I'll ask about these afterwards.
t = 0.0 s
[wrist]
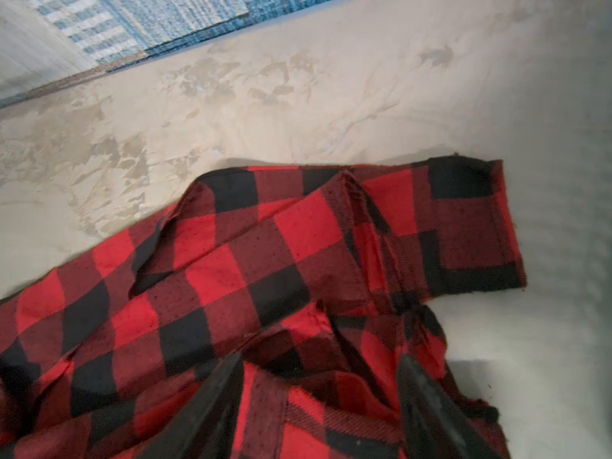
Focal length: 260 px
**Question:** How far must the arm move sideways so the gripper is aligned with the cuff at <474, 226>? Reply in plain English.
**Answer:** Measured left/right from the fingertips, the cuff at <474, 226> sits 8.9 cm right.

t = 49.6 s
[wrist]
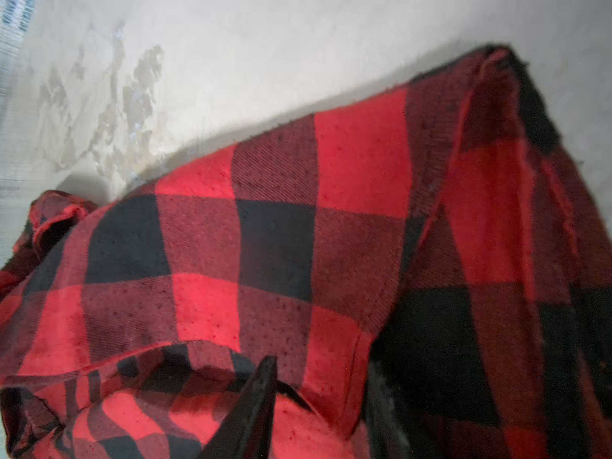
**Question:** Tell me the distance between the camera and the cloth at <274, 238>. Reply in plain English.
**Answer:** The cloth at <274, 238> appears at a camera distance of 10.2 cm.

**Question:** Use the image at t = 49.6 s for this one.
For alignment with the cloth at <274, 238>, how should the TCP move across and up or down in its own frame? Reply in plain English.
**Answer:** The gripper is lined up with the cloth at <274, 238> once it moves 1.6 cm left and 3.8 cm up.

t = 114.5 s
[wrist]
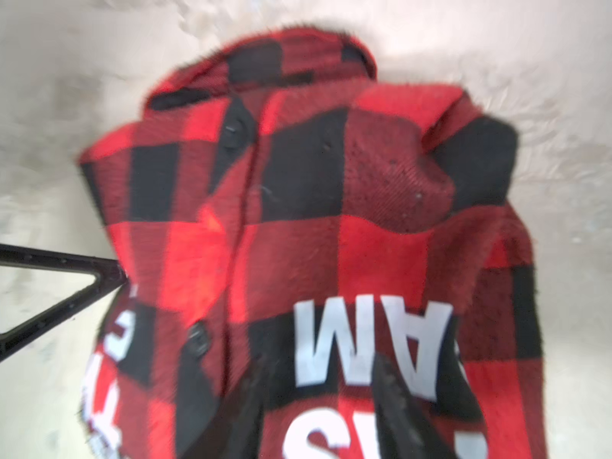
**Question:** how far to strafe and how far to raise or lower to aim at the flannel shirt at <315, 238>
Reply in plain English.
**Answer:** Getting the TCP in line with the flannel shirt at <315, 238> takes 0.0 cm left and 3.9 cm up.

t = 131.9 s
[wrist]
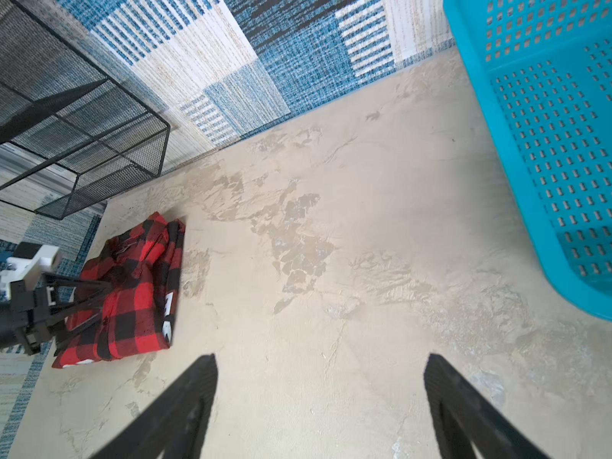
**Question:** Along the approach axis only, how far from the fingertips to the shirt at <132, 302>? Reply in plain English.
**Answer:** Moving straight along its axis, the tool tip reaches the level of the shirt at <132, 302> after 25.9 cm.

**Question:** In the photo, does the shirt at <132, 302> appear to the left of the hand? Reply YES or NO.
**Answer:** YES

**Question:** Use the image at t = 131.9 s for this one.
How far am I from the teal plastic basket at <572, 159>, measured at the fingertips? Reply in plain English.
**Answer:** The straight-line distance between the gripper tips and the teal plastic basket at <572, 159> is 33.1 cm.

